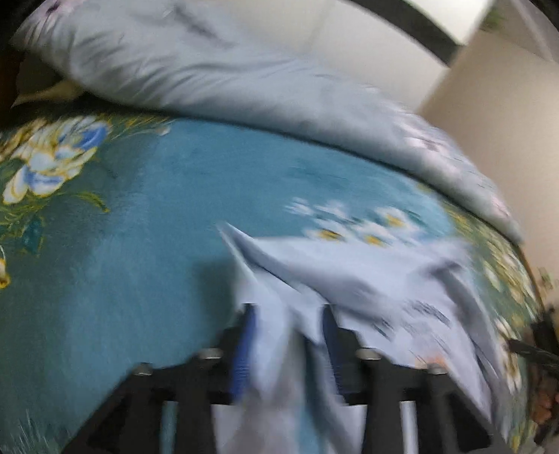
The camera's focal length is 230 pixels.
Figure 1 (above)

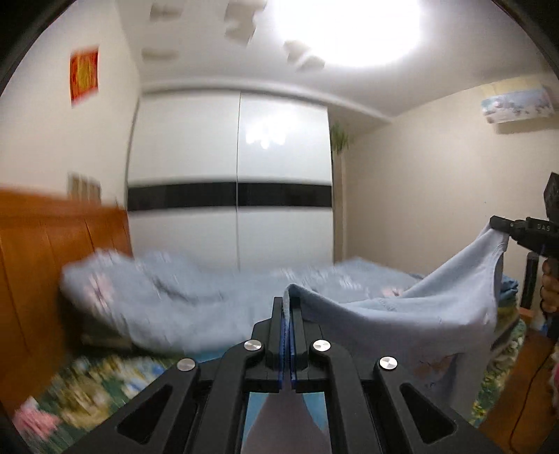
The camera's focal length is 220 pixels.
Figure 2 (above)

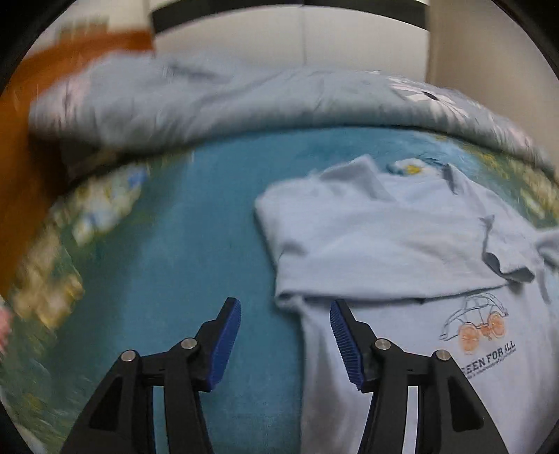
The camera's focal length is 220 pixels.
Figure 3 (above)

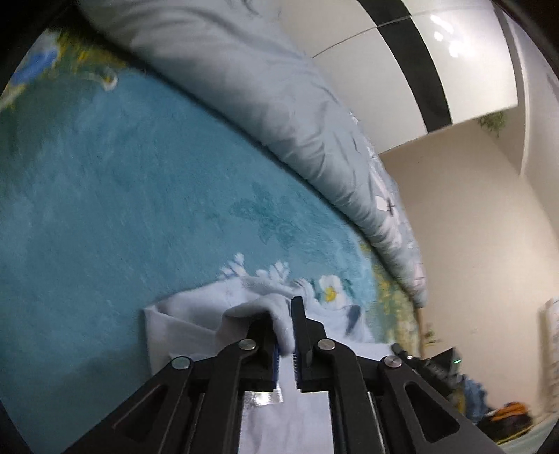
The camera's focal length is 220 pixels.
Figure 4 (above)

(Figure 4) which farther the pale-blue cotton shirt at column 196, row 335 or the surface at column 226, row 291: the surface at column 226, row 291
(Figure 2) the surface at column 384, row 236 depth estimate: 290 cm
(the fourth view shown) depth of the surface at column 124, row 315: 9 cm
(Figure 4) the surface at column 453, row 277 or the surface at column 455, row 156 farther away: the surface at column 455, row 156
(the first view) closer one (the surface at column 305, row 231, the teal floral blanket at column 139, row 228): the teal floral blanket at column 139, row 228
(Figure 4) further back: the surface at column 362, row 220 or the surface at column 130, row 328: the surface at column 362, row 220
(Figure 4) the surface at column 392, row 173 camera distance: 271 cm
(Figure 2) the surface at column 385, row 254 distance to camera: 288 cm
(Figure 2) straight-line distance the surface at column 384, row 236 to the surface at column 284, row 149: 191 cm
